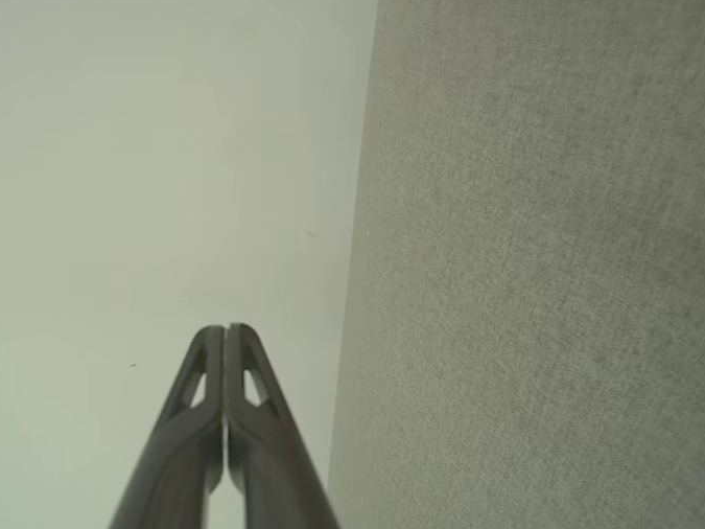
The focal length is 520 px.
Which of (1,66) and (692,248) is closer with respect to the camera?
(692,248)

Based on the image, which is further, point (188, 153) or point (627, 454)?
point (188, 153)

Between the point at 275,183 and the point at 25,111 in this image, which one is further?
the point at 275,183

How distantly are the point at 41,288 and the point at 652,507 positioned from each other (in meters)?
0.459

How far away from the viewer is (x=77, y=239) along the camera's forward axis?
1.397 feet

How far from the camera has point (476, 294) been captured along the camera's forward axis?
0.261 m

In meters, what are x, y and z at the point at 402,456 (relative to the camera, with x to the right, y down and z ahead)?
(0.033, 0.125, 0.336)

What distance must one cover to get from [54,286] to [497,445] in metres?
0.393

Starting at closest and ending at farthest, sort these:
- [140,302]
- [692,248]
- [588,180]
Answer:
[692,248] → [588,180] → [140,302]

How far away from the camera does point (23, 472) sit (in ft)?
1.516

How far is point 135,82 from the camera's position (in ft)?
1.353

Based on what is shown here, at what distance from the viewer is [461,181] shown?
28.2 centimetres

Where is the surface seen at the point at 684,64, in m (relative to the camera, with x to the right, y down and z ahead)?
(0.091, -0.055, 0.168)

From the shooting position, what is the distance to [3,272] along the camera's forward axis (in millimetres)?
408

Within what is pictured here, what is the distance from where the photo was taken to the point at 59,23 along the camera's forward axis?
381 millimetres

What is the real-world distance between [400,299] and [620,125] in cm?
18.3

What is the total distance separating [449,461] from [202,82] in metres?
0.352

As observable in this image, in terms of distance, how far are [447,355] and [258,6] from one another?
330 millimetres

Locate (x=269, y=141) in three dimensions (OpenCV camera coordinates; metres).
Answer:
(-0.076, -0.112, 0.474)

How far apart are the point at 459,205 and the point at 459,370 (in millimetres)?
84

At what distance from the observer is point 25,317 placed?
1.395 ft

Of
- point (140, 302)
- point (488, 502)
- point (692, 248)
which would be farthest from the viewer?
point (140, 302)

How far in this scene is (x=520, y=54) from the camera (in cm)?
24.0
